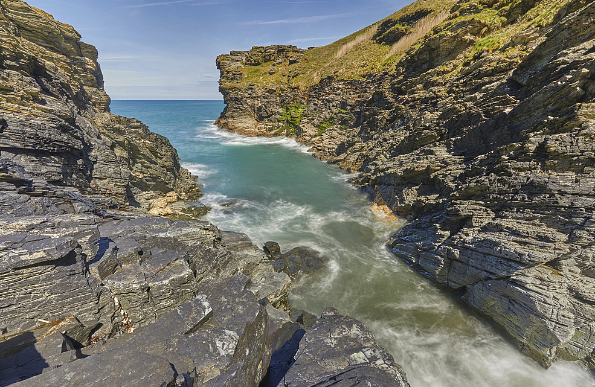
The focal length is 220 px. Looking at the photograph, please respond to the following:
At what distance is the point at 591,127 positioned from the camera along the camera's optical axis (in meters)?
11.5

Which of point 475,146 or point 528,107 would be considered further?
point 475,146

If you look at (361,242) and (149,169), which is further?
(149,169)

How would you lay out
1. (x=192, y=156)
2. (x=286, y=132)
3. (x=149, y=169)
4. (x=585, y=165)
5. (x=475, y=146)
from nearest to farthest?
(x=585, y=165), (x=475, y=146), (x=149, y=169), (x=192, y=156), (x=286, y=132)

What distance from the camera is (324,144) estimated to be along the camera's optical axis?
166 feet

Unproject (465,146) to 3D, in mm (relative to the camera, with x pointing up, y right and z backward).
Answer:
(4235, 15011, -20129)

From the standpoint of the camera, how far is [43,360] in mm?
6123

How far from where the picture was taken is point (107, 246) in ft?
32.0

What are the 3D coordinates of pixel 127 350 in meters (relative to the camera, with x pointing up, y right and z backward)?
(-4.14, -4.50, -5.90)

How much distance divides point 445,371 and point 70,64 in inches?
1801

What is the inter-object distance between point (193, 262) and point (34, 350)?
17.0 feet

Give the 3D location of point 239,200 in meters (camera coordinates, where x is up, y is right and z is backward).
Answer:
(-0.92, -7.55, -28.99)

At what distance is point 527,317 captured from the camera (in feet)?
34.3

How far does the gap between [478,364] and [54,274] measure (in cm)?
1773

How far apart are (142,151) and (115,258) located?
66.6ft

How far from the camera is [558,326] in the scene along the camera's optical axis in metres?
9.71

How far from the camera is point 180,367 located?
19.2 feet

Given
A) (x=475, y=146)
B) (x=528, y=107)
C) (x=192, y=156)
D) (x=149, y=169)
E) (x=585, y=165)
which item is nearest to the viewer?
(x=585, y=165)

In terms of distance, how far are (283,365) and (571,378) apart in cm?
1245

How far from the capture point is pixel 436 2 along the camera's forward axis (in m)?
66.2

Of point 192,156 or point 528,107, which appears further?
point 192,156

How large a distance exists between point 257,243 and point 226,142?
5269 cm

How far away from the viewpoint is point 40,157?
14.1m
